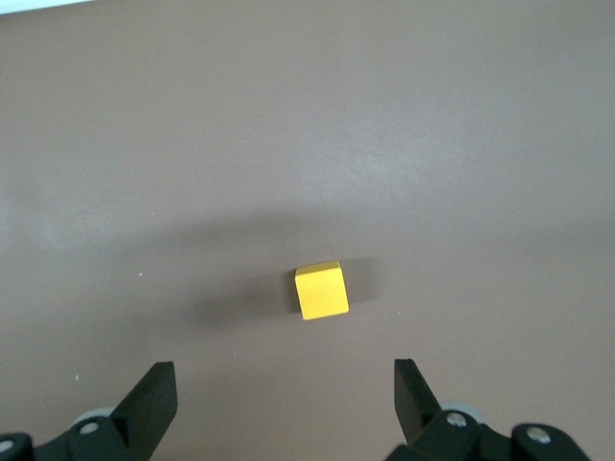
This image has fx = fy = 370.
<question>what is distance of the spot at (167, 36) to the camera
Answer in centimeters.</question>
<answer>41.7 centimeters</answer>
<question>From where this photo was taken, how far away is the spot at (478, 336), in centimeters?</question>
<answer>44.7 centimeters</answer>
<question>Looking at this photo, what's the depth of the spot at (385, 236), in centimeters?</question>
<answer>43.7 centimeters</answer>
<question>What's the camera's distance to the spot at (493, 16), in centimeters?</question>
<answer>41.0 centimeters</answer>
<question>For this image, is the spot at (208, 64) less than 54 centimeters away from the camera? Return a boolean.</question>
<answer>True</answer>
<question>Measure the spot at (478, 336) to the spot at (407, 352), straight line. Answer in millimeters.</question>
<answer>87 millimeters</answer>
